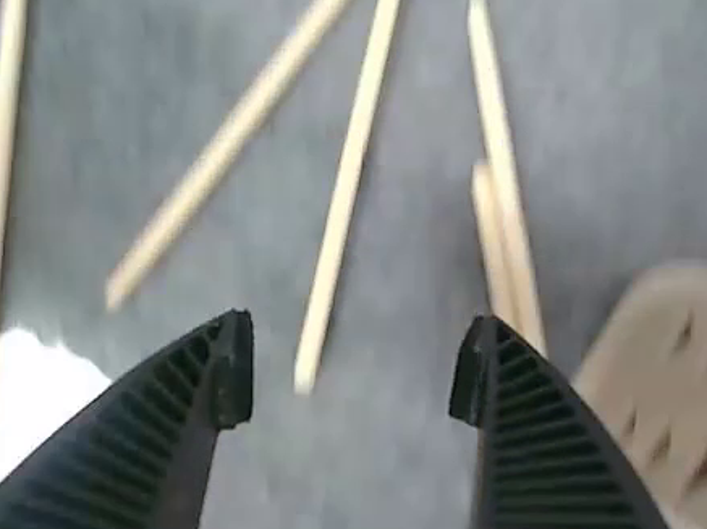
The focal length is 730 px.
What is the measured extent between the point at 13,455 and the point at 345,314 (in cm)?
9.7

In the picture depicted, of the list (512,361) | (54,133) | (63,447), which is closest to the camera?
(63,447)

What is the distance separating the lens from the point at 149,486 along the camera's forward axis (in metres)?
0.091

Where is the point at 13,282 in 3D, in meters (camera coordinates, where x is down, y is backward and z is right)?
(0.005, -0.194, -0.092)

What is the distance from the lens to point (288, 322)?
19.8cm

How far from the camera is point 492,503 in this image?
0.090 meters

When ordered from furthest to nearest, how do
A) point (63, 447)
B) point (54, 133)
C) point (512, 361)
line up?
point (54, 133) → point (512, 361) → point (63, 447)

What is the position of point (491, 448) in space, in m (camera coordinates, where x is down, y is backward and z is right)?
(0.024, -0.100, 0.018)

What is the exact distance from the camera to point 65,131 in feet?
0.632

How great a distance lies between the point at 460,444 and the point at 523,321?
0.037m

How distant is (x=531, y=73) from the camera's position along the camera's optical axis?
0.196m

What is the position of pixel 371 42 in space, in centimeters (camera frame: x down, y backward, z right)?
(-6.0, -19.3, 0.5)

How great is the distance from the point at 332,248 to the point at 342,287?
1.1 centimetres

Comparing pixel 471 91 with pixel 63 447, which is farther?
pixel 471 91

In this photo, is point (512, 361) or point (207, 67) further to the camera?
point (207, 67)

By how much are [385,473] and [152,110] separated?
116mm

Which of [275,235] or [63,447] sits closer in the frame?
[63,447]

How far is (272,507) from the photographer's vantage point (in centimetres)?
20.0

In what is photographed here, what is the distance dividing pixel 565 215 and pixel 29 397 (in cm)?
15.2

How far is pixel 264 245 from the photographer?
0.196m

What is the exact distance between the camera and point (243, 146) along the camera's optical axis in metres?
0.194

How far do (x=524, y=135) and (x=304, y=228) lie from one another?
0.064 meters

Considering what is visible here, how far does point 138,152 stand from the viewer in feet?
0.636
